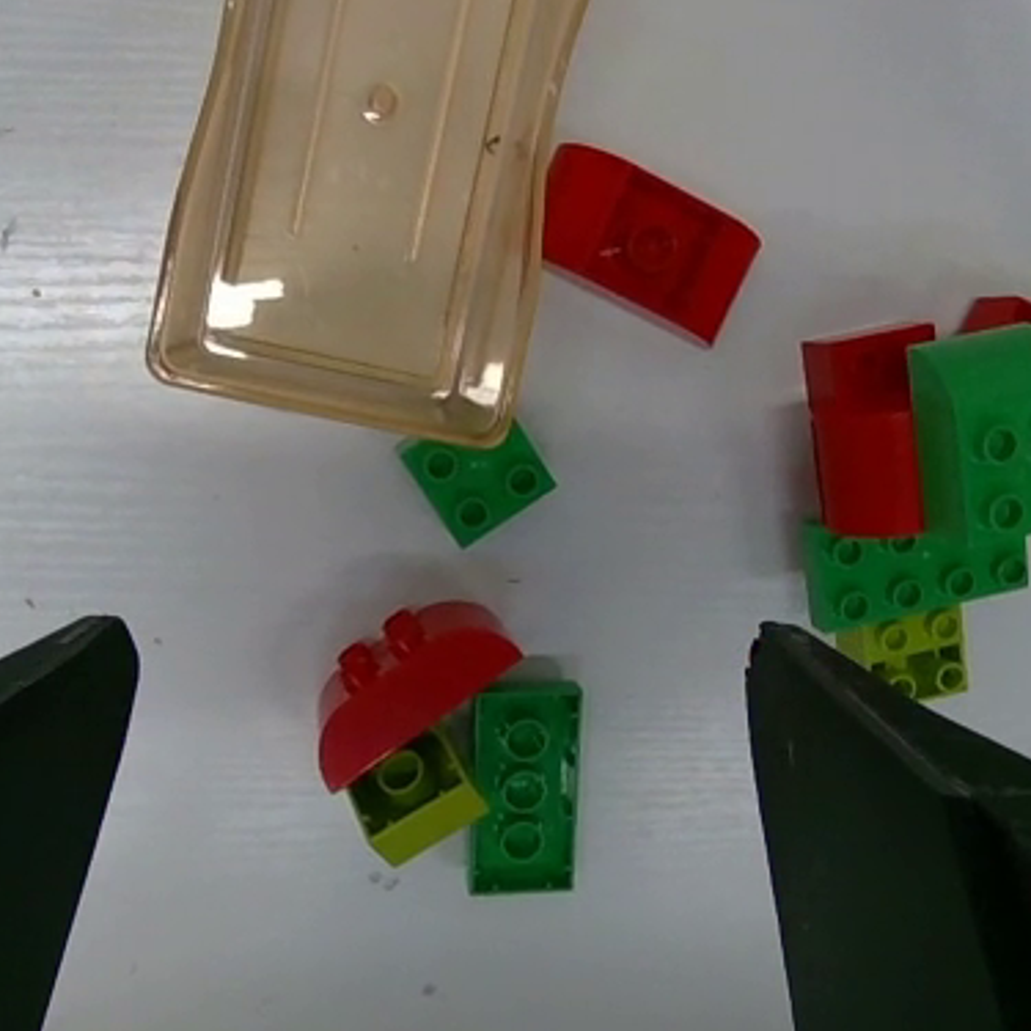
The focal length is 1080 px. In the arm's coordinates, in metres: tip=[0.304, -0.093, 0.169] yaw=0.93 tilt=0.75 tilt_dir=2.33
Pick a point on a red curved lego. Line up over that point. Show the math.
Red curved lego: pixel (441, 655)
Going straight down, the gripper lands at: (353, 506)
Gap right in the image ≈ 0.021 m
Gap up in the image ≈ -0.037 m
Image right, in the arm's axes = (cos(yaw), sin(yaw)) = (cos(0.93), sin(0.93)) = (0.598, 0.802)
Image up, in the arm's axes = (-sin(yaw), cos(yaw)) = (-0.802, 0.598)
Move = gap right * image right + gap up * image up = 0.021 * (0.598, 0.802) + (-0.037) * (-0.802, 0.598) = (0.042, -0.005) m
Goal = tip + move = (0.304, -0.093) + (0.042, -0.005) = (0.346, -0.098) m
Length of the move = sqrt(0.042^2 + (-0.005)^2) = 0.042 m
Lined up before the move (within 0.02 m)? 0.042 >= 0.02, so no
